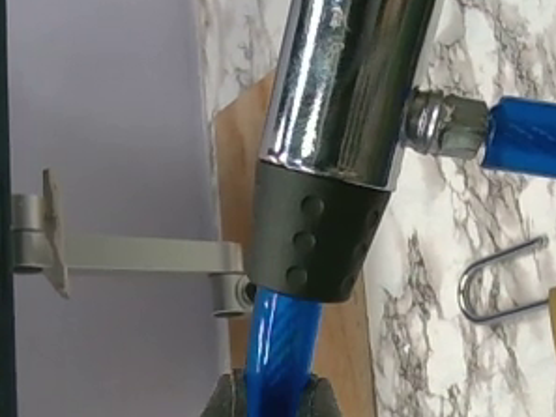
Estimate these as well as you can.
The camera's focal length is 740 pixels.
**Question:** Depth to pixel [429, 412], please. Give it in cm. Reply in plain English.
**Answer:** Pixel [429, 412] lies at roughly 53.4 centimeters from the camera.

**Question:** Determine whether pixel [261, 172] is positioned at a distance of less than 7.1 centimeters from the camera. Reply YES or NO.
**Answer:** NO

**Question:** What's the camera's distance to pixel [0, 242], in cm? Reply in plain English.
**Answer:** Along the camera's viewing axis, pixel [0, 242] is 44.2 centimeters out.

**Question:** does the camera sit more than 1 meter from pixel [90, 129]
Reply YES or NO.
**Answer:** NO

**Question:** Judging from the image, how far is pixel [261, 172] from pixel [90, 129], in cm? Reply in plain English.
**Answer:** The straight-line distance between pixel [261, 172] and pixel [90, 129] is 73.7 centimeters.

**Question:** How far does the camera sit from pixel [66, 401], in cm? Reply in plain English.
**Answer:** Pixel [66, 401] sits 72.6 centimeters from the camera.

